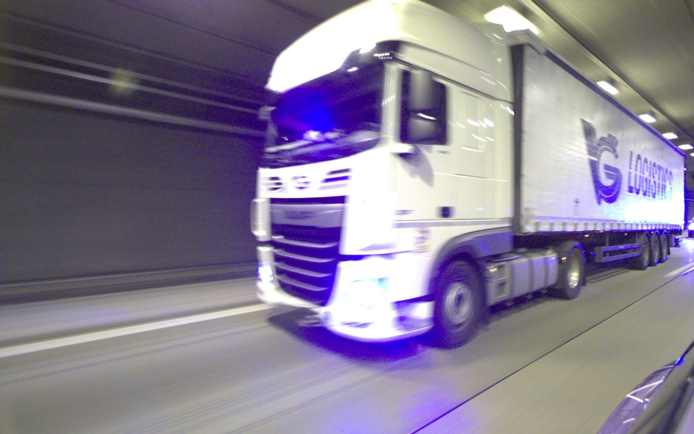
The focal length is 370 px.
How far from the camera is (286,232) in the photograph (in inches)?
207

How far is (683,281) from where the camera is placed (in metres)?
8.30

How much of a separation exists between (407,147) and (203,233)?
6.87 metres

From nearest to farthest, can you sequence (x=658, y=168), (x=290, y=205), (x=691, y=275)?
1. (x=290, y=205)
2. (x=691, y=275)
3. (x=658, y=168)

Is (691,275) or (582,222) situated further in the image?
(691,275)

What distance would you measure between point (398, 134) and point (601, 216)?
5.88m

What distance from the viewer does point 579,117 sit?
21.7ft

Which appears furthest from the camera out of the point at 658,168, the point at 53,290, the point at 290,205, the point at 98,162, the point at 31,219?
the point at 658,168

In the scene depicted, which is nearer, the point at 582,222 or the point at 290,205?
the point at 290,205

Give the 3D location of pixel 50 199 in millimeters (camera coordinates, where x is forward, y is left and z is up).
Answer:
(7118, 5786, 335)

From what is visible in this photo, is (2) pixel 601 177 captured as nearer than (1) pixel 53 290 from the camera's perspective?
No

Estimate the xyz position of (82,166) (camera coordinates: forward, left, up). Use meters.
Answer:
(7.48, 5.43, 1.00)

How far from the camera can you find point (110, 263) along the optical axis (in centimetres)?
775

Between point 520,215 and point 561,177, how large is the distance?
149 cm

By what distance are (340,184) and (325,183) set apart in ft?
1.01

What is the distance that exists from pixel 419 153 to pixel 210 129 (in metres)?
7.02

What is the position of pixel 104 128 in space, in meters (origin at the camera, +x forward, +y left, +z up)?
(7.73, 5.14, 1.80)

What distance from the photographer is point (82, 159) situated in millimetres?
7472

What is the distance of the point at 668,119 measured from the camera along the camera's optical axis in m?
14.2

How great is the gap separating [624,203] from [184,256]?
33.7 feet

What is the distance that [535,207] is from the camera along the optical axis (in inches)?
214

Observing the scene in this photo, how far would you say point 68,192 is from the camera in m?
7.32

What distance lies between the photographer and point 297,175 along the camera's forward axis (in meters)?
5.05
